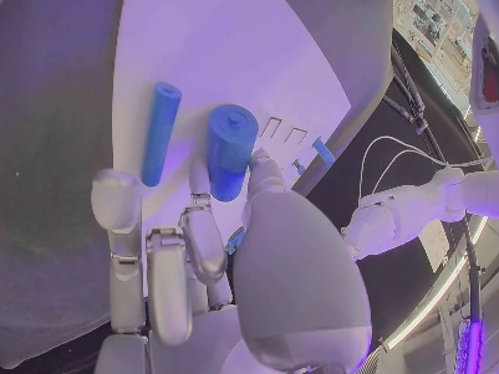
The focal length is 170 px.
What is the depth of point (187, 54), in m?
0.07
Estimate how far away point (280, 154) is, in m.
0.18
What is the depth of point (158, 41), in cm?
5.7
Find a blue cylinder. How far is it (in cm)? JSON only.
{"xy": [166, 98], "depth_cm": 6.8}
